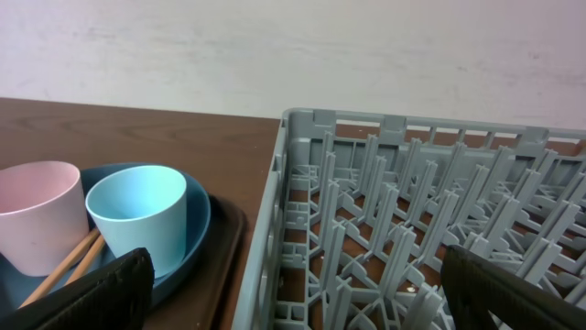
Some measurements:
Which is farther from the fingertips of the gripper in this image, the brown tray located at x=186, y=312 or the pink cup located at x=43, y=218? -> the pink cup
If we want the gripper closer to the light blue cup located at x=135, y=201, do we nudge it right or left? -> left
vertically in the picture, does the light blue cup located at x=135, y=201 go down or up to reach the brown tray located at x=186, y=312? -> down
